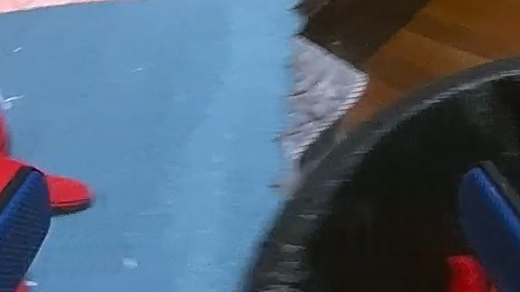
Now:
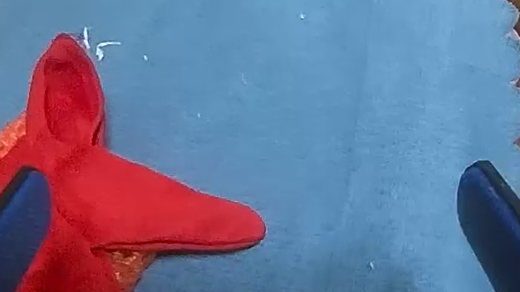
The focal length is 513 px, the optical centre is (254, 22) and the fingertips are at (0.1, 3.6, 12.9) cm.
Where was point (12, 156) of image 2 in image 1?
out of view
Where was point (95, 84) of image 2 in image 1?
out of view
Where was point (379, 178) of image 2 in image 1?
[166, 161]
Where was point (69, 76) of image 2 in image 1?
out of view
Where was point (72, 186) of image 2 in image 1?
out of view
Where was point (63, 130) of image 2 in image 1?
out of view
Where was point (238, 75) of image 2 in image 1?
[92, 109]
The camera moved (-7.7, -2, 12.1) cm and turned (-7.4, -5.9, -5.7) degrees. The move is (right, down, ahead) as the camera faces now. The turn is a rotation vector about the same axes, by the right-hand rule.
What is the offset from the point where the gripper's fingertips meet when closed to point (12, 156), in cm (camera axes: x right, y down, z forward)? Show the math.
Same point in image 1: out of view, so can't triangulate
Depth ≈ 19.5 cm
Right of the camera ≈ -10.3 cm
Down from the camera ≈ 5.7 cm
From the fingertips = (right, down, depth) − fingertips = (-10.3, 5.7, 19.5) − (0.1, 3.6, 12.9) = (-10.4, 2.1, 6.6) cm
Is that point where the fingertips would close? no
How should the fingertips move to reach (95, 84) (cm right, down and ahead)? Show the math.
Same point in image 1: out of view, so can't triangulate
Depth ≈ 22.0 cm
Right of the camera ≈ -7.1 cm
Down from the camera ≈ 2.7 cm
From the fingertips = (right, down, depth) − fingertips = (-7.1, 2.7, 22.0) − (0.1, 3.6, 12.9) = (-7.2, -0.9, 9.1) cm
Is that point where the fingertips would close? no
